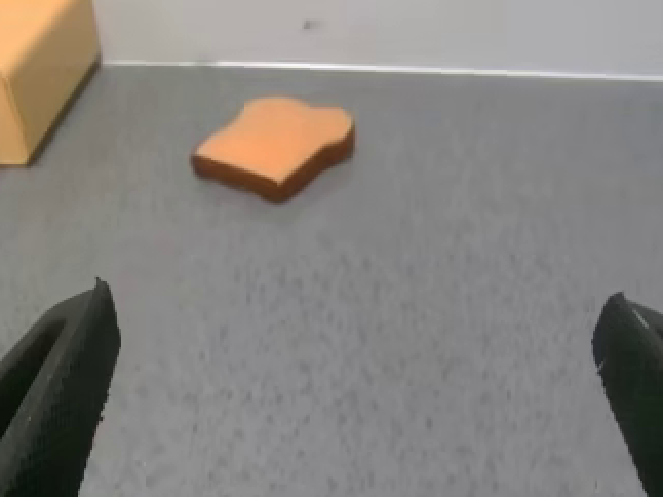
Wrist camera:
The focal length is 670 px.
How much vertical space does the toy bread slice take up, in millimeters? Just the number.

21

